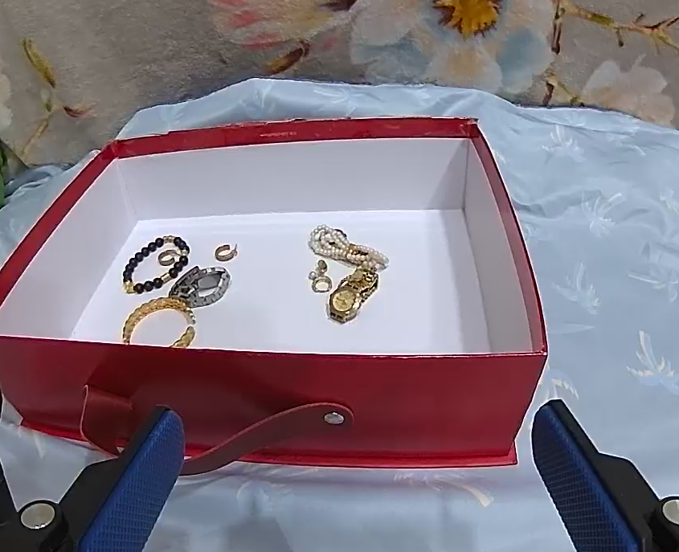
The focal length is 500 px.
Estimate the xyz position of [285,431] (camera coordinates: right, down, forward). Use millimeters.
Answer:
(-26, 75, 232)

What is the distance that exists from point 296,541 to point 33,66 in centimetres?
55.3

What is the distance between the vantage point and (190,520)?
232 millimetres

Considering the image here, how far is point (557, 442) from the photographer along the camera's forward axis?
0.094 m

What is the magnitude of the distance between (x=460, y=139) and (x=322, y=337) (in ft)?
0.639

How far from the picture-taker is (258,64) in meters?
0.494

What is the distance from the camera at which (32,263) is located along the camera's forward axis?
1.016ft

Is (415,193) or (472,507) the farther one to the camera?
(415,193)

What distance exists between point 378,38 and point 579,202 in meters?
0.259

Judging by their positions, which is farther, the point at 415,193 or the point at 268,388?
the point at 415,193

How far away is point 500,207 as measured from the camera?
11.95 inches

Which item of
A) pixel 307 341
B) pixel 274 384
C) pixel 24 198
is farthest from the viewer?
pixel 24 198

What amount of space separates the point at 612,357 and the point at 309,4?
16.27 inches

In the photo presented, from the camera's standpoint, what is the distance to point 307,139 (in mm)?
400

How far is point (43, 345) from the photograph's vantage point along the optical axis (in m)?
0.223

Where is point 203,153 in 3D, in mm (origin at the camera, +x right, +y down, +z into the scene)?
(-118, -106, 414)

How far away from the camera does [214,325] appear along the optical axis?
1.148ft

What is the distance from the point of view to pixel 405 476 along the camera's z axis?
249 mm

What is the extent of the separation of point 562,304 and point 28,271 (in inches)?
15.32

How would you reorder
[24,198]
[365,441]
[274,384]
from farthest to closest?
1. [24,198]
2. [365,441]
3. [274,384]

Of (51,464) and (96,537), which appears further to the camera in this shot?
(51,464)

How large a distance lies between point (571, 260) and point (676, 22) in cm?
31.6

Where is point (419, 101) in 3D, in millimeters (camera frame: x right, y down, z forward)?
(81, -178, 482)
